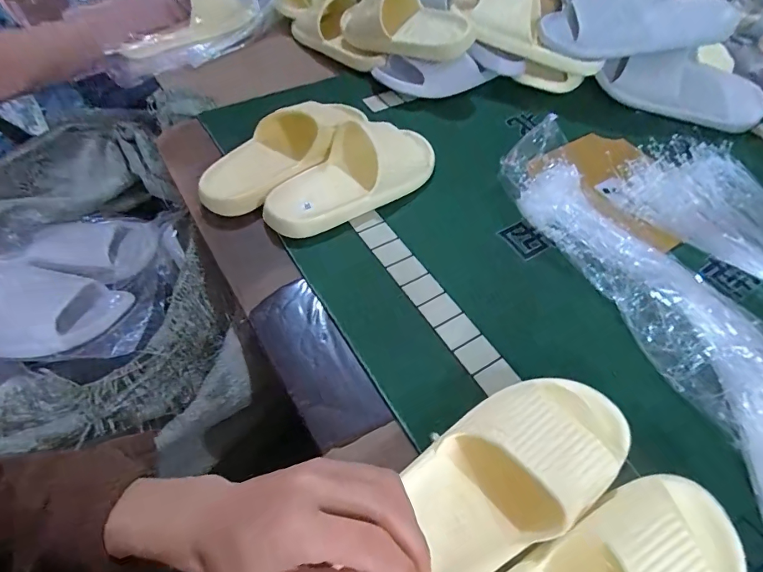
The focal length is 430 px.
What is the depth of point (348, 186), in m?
0.503
